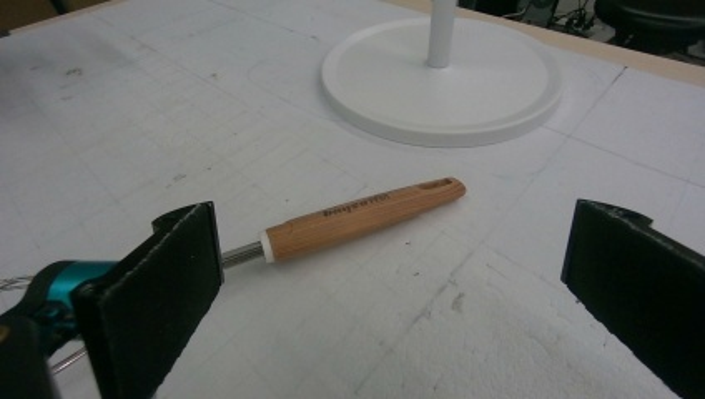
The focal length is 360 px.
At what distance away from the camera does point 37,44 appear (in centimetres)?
43.0

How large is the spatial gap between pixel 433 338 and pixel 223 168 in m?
0.17

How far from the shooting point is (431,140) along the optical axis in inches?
10.01

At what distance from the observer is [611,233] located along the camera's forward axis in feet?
0.25

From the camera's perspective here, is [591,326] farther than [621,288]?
Yes

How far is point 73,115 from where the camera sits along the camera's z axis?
0.31 meters

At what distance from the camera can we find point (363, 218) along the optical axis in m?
0.19

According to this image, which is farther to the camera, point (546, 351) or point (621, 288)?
point (546, 351)

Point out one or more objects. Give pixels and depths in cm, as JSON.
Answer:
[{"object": "whisk handle", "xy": [361, 218], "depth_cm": 19.2}]

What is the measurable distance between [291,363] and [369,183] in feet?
0.39

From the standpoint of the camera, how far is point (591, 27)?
65.11 inches

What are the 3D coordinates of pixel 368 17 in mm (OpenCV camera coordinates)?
(19, -214, 425)

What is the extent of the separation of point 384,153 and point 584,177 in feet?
0.42

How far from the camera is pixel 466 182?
233 mm

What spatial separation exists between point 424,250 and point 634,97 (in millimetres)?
236

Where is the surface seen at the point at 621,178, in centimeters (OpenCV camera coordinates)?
(17.1, -1.3, 22.8)

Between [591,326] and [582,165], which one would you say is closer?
[591,326]

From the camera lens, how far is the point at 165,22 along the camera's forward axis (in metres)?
0.45
